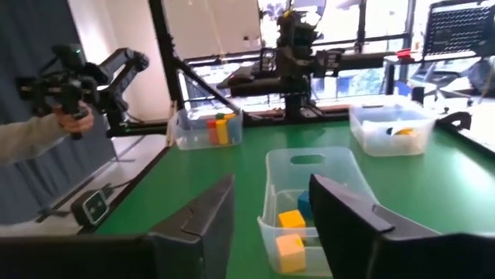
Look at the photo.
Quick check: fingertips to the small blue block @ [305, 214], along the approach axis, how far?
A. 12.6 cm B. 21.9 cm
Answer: B.
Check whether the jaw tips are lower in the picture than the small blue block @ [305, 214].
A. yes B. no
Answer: B.
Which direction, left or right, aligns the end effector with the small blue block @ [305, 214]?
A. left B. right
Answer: B.
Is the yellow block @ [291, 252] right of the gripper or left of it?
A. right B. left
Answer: A.
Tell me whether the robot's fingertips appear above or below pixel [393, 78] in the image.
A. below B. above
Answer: A.
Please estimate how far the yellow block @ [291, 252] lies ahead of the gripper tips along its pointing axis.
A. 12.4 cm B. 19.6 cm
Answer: A.
